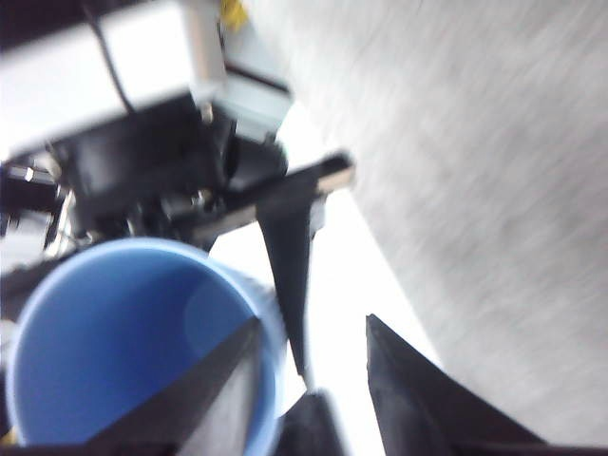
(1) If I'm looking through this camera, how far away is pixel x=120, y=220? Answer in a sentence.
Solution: The camera sees pixel x=120, y=220 at a depth of 6.9 inches.
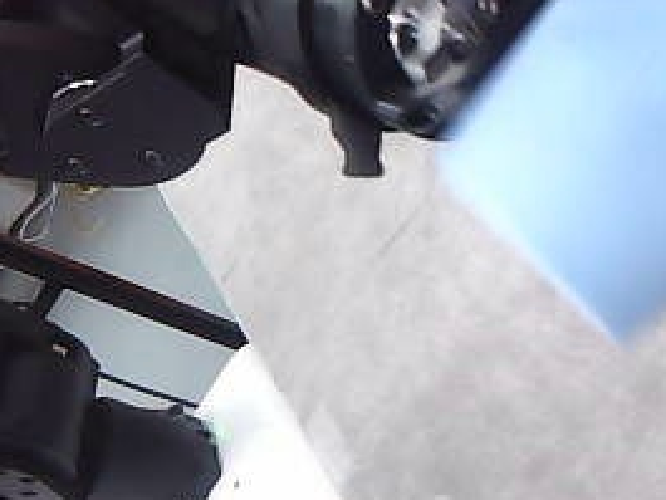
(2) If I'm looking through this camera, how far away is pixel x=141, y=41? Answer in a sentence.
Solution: The camera sees pixel x=141, y=41 at a depth of 12.0 inches.
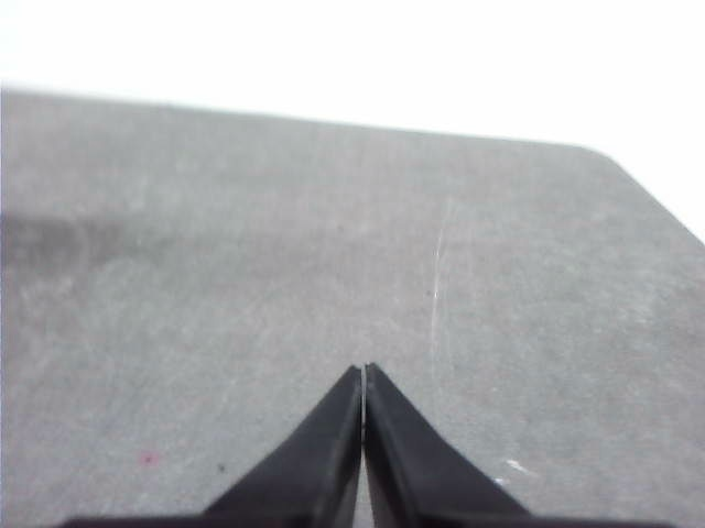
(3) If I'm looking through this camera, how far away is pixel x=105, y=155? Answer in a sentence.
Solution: The camera sees pixel x=105, y=155 at a depth of 20.7 inches.
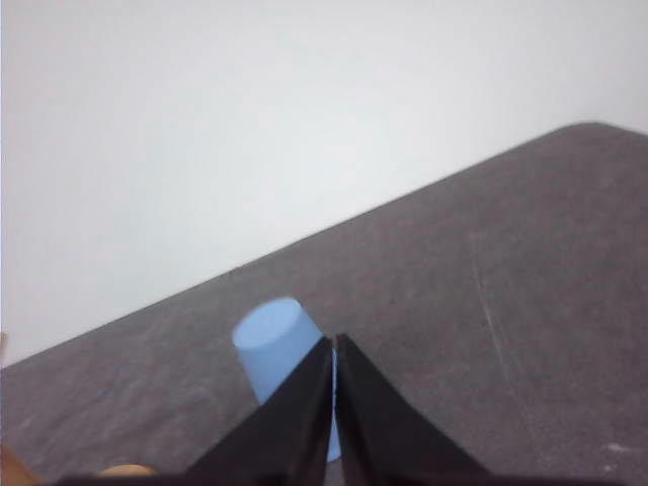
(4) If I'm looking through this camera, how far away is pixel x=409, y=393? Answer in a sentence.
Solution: The camera sees pixel x=409, y=393 at a depth of 14.7 inches.
